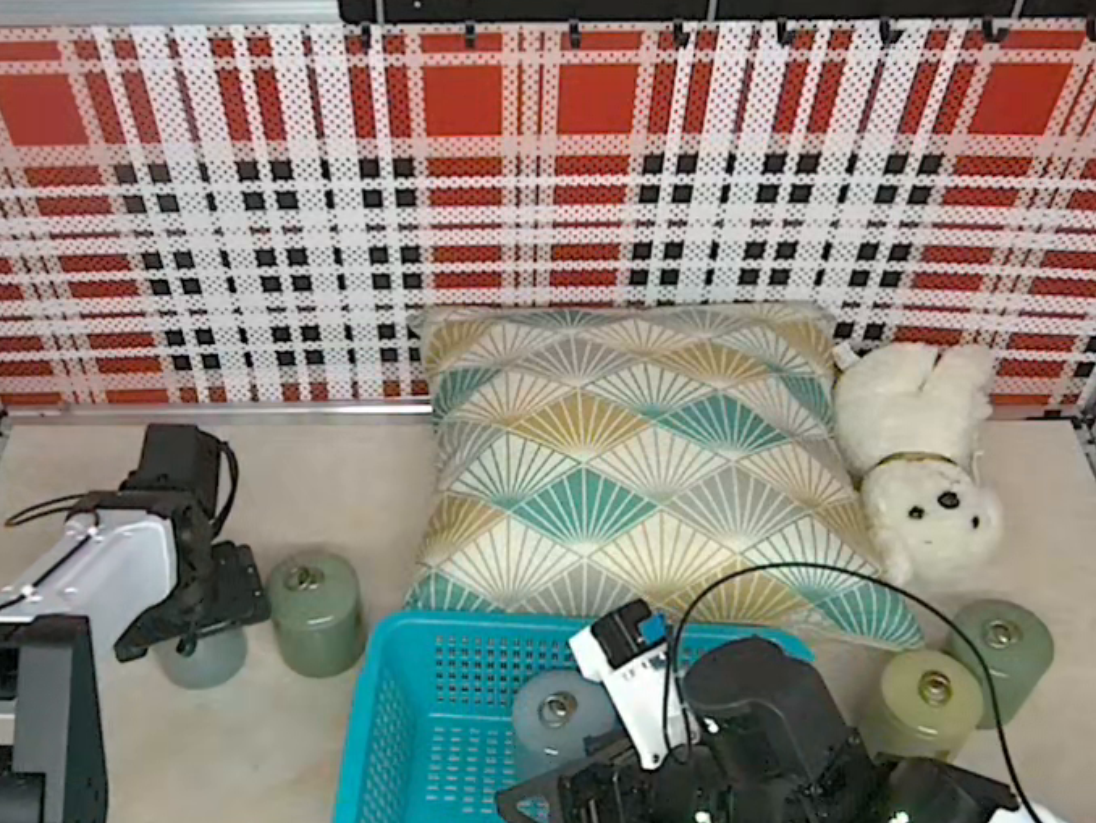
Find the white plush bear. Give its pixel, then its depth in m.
(912, 424), 1.103 m
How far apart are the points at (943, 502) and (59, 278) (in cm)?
86.1
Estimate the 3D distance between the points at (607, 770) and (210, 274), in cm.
71.6
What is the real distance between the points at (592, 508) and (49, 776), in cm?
51.4
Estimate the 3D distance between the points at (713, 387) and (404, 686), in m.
0.37
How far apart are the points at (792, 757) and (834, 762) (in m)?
0.03
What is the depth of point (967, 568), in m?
1.07
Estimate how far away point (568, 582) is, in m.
0.95
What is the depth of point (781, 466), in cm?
99.1
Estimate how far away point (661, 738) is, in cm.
65.6
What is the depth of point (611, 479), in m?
0.97
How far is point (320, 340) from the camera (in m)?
1.25
